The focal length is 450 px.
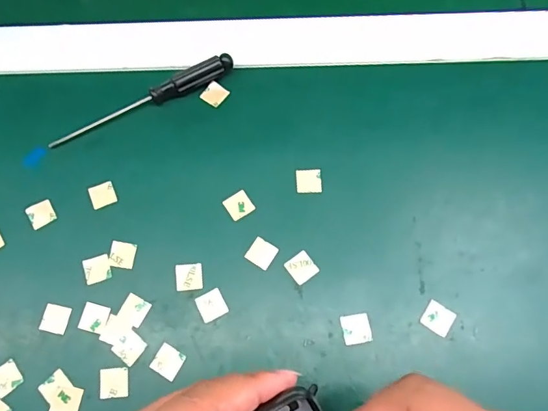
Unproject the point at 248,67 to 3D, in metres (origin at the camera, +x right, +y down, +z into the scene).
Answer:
(-0.018, -0.096, 0.313)

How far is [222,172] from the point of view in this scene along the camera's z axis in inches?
11.36

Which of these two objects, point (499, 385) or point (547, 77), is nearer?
point (499, 385)

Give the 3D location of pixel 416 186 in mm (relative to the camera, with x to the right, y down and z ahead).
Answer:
(90, -12, 291)

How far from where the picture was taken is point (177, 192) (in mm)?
283

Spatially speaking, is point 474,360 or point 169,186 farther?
point 169,186

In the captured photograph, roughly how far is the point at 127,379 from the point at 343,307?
0.129m

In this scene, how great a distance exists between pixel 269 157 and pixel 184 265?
0.289 feet

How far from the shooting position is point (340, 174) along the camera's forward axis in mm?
290

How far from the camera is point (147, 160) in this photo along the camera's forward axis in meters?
0.290

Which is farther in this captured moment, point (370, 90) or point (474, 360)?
point (370, 90)

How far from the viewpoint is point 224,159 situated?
11.50 inches

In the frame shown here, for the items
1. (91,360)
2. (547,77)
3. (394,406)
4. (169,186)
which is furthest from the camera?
(547,77)

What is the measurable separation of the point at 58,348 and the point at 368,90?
254 millimetres

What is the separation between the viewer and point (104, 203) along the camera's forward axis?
0.914 ft

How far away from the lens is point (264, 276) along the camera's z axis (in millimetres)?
267

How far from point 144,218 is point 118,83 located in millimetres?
104

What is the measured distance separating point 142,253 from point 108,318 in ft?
0.139

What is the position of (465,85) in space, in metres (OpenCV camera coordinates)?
(0.131, -0.082, 0.318)

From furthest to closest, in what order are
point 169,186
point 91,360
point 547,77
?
point 547,77
point 169,186
point 91,360

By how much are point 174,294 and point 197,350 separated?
1.36 inches

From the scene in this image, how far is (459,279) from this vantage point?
271 mm

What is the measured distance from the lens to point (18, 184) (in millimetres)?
280
